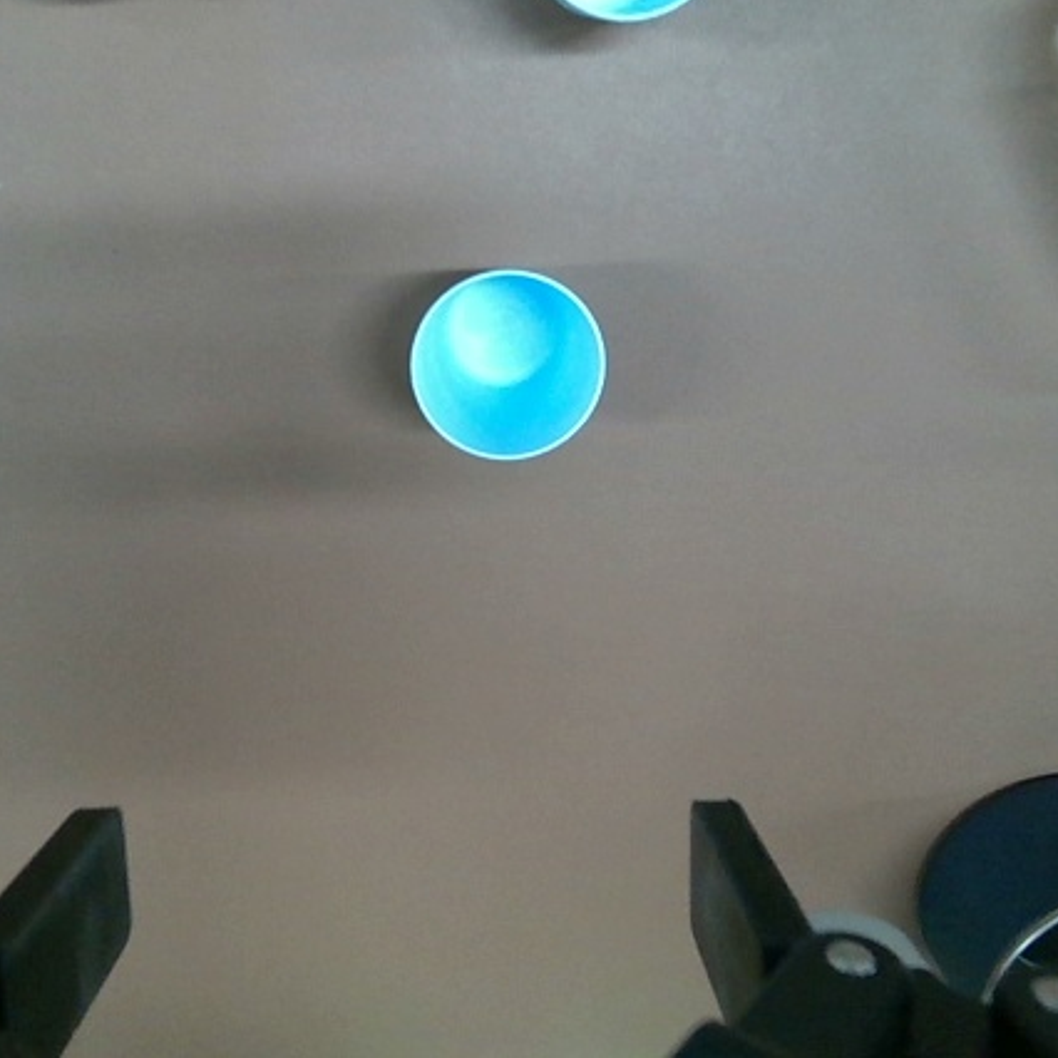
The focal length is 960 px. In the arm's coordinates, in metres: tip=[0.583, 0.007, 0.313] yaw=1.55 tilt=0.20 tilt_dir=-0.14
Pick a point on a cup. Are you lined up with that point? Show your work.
Cup: at (510, 356)
Going straight down, the gripper lands at: (459, 410)
Error right in the image ≈ 0.023 m
Error up in the image ≈ 0.017 m
Image right, in the arm's axes = (cos(yaw), sin(yaw)) = (cos(1.55), sin(1.55)) = (0.021, 1.000)
Image up, in the arm's axes = (-sin(yaw), cos(yaw)) = (-1.000, 0.021)
Move = error right * image right + error up * image up = 0.023 * (0.021, 1.000) + 0.017 * (-1.000, 0.021) = (-0.017, 0.023) m
Goal = tip + move = (0.583, 0.007) + (-0.017, 0.023) = (0.566, 0.030) m
Length of the move = sqrt((-0.017)^2 + 0.023^2) = 0.029 m
Lined up (within 0.02 m)? 0.029 >= 0.02, so no
